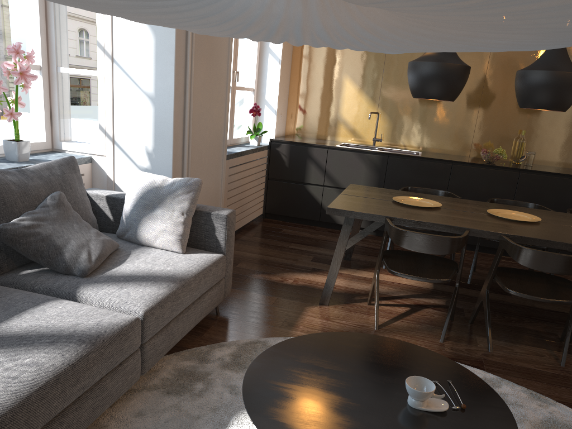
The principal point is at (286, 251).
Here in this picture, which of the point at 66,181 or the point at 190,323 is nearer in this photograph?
the point at 190,323

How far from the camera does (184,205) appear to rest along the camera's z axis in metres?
2.85

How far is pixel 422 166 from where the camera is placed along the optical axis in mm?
4971

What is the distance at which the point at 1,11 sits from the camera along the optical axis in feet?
155

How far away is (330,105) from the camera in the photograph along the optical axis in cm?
573

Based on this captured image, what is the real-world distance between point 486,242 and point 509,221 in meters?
1.76

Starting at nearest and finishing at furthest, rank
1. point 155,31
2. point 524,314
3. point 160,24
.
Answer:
point 160,24
point 155,31
point 524,314

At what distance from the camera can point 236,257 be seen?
165 inches

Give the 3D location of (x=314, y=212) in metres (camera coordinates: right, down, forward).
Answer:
(0.31, -0.43, 5.40)

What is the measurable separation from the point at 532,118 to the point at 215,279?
413 cm

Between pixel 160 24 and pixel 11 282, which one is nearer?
pixel 160 24

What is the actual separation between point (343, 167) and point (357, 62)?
1.29 metres

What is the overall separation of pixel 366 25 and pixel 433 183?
14.5ft

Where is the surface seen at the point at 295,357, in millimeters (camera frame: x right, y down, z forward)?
(33, 372, 1742)

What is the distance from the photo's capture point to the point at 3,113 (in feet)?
162

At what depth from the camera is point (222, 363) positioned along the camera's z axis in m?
2.54

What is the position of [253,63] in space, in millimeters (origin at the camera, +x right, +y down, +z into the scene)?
(-841, -4932, 12942)

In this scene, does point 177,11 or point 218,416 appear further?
point 218,416

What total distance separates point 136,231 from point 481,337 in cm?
222

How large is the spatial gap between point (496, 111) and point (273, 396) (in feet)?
15.9

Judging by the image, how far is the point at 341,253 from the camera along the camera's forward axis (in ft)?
10.9

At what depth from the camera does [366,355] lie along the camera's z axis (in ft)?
5.91

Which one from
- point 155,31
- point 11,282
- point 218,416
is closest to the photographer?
point 218,416
